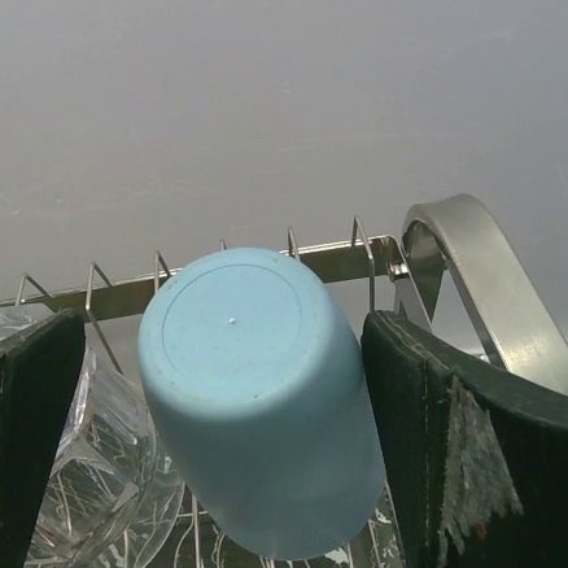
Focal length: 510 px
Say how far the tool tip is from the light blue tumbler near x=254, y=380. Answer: My estimate: 36 millimeters.
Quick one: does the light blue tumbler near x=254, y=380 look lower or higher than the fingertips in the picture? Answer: In the picture, the light blue tumbler near x=254, y=380 appears lower than the fingertips.
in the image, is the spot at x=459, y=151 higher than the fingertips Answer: Yes.
